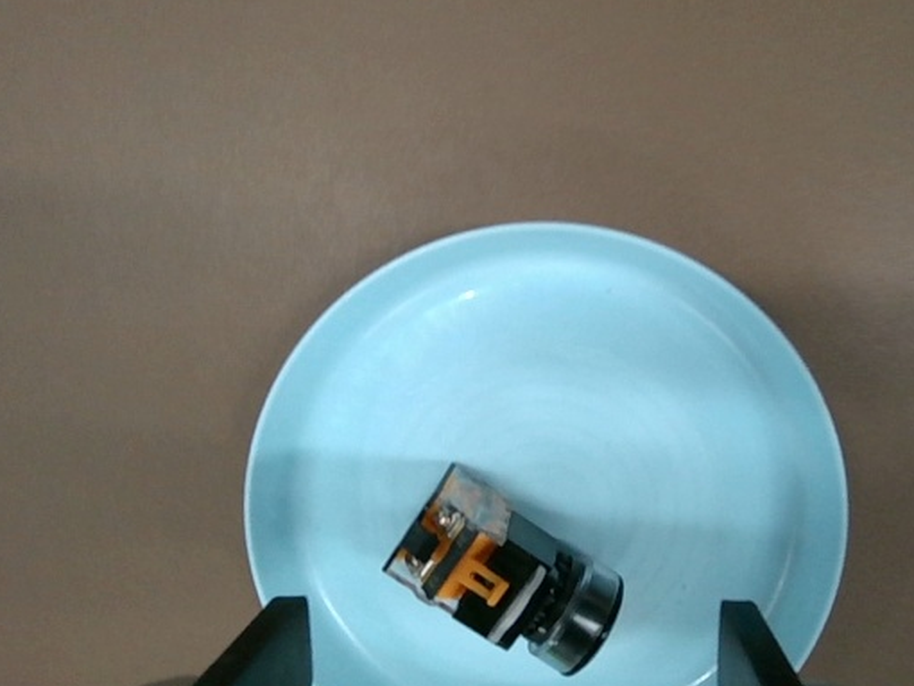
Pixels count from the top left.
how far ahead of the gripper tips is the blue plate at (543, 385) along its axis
Roughly 6.3 centimetres ahead of the tips.
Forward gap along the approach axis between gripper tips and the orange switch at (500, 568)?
Approx. 3.6 centimetres.
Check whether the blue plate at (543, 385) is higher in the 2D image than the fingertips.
Yes.
